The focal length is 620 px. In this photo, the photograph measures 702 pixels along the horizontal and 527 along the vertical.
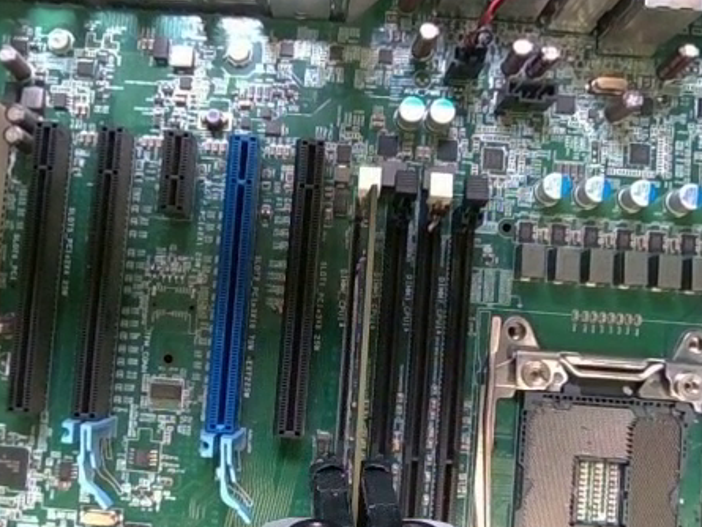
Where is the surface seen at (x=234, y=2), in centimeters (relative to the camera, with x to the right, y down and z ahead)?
(-3.7, -8.2, 19.9)

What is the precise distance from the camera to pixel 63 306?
0.188 meters

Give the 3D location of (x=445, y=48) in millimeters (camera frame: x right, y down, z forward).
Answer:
(30, -68, 206)

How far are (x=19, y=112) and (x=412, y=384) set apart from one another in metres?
0.146

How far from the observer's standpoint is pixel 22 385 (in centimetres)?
17.8

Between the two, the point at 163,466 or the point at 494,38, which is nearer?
the point at 163,466

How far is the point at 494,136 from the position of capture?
0.204 m

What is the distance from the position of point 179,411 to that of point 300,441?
0.039 meters

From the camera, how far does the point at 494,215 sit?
200 mm

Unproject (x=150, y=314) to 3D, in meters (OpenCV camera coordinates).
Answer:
(-0.063, 0.016, 0.190)

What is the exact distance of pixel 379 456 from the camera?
185mm

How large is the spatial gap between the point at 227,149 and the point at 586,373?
13.1 cm

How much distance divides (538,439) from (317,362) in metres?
0.071

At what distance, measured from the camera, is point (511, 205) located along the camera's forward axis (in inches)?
7.91

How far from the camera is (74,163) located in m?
0.194

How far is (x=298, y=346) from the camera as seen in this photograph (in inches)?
7.30

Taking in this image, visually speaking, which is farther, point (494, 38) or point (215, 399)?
point (494, 38)

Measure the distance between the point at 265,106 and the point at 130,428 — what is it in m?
0.110

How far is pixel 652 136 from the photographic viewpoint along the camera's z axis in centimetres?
20.7

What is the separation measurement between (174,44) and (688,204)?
167 mm
